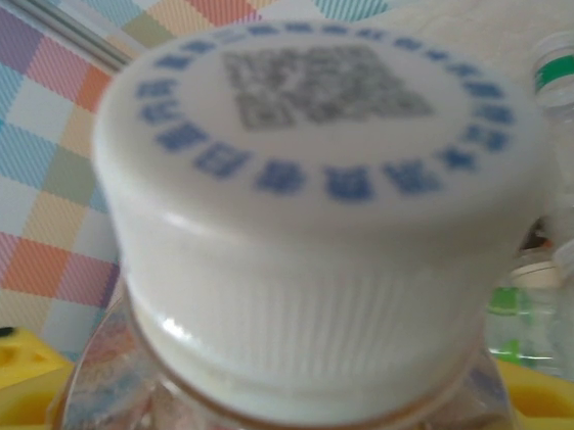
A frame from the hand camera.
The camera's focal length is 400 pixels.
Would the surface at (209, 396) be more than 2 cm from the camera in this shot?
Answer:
Yes
